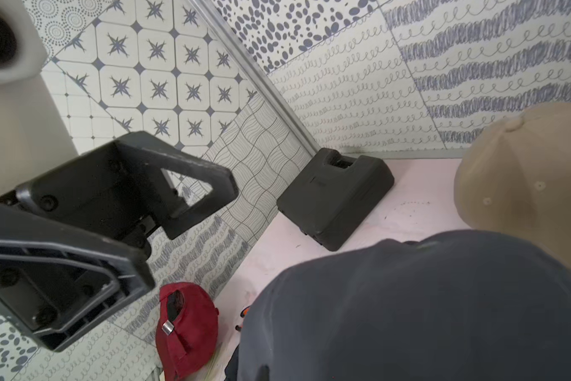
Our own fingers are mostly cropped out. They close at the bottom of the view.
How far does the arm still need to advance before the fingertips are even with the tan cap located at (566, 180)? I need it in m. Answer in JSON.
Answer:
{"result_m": 0.186}
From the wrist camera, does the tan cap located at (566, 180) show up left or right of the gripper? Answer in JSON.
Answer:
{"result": "right"}
